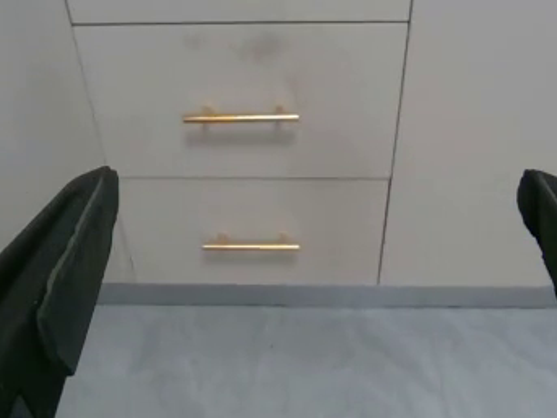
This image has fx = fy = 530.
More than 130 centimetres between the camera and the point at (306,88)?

nope

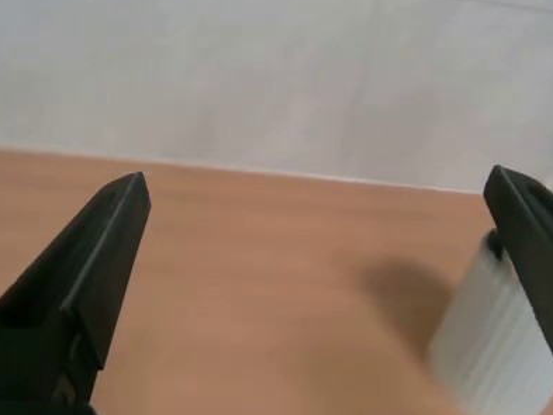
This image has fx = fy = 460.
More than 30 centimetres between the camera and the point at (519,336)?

yep

